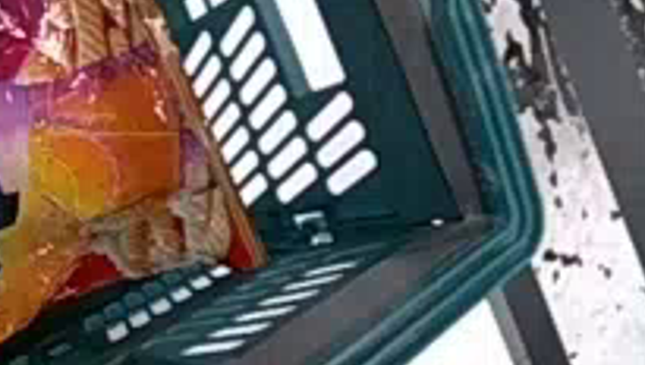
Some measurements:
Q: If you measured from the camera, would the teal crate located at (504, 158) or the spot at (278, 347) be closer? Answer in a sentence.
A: The spot at (278, 347) is nearer the lens.
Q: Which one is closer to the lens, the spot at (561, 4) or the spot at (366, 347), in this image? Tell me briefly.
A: Looks like the spot at (366, 347).
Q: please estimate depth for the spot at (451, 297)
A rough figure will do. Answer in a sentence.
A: The spot at (451, 297) sits about 17 cm away.
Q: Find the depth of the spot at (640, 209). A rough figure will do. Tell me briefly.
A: Approximately 200 cm.
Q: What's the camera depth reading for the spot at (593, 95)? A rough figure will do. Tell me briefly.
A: Approximately 193 cm.
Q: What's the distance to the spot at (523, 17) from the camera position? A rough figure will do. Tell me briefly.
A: Close to 178 cm.
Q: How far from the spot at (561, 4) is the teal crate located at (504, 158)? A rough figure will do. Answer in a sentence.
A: That's roughly 186 cm.
